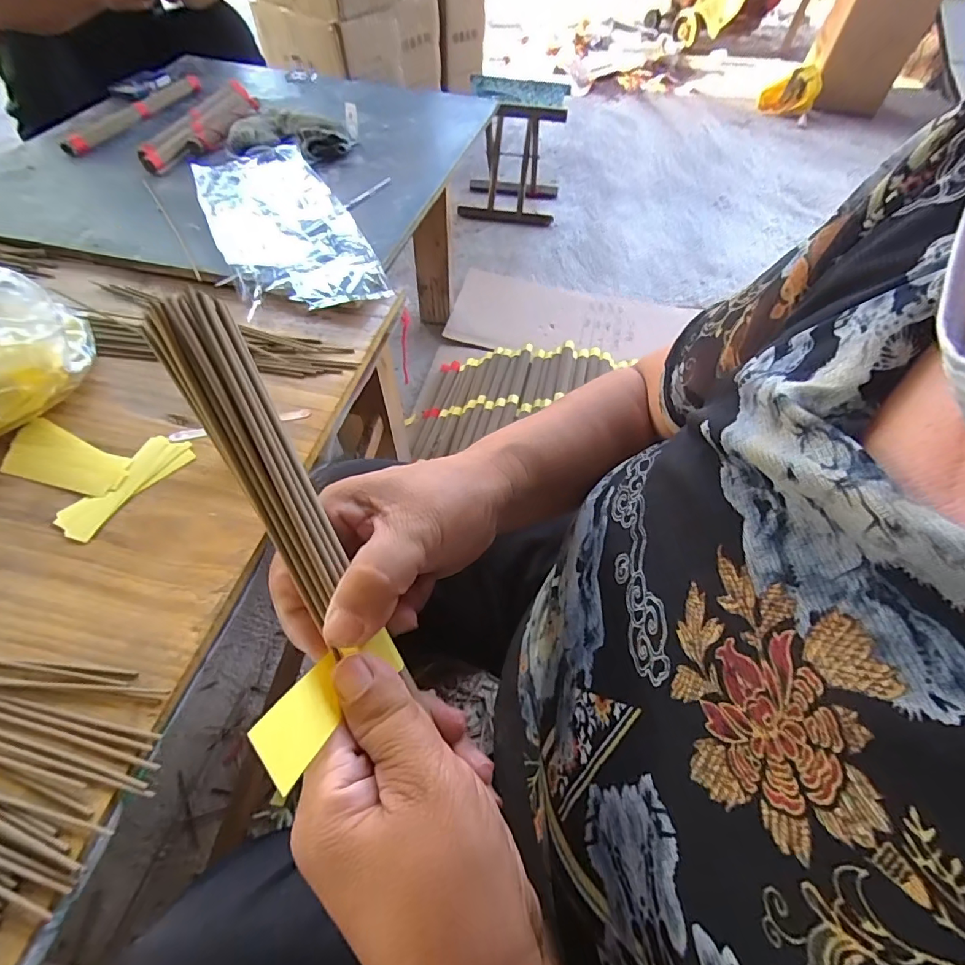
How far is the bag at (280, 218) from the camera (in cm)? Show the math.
Edges: (191, 165), (392, 294)
Physical size ≈ 31.9 cm
Size in the image = √((392 - 191)² + (294 - 165)²) = 239 px
Focal length ≈ 480 px
Depth = focal length × physical size / size in the image = 480 × 31.9 / 239 = 64.1 cm
